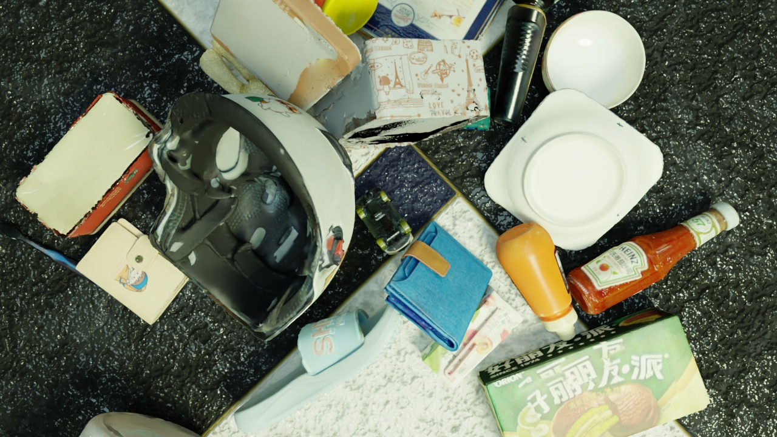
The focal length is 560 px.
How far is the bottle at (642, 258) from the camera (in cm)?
66.0
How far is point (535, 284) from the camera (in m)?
0.631
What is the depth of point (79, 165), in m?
0.616
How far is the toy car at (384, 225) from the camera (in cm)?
65.7
